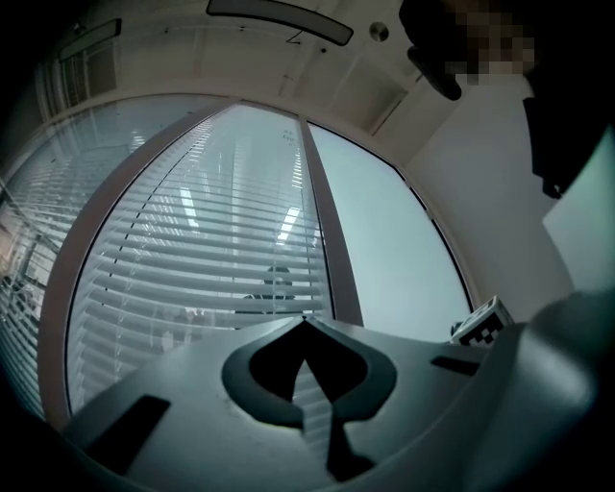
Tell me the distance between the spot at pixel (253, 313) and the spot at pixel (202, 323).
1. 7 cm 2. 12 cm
1
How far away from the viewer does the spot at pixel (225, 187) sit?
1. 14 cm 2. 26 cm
2
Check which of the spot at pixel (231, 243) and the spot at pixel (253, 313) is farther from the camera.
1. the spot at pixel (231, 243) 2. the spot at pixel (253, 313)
1
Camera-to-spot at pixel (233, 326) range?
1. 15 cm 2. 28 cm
1
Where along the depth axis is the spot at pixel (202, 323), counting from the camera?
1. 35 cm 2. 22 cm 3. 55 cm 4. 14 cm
4
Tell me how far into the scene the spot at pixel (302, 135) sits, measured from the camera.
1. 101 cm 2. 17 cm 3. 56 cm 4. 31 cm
3
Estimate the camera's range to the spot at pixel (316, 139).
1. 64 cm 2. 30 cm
1
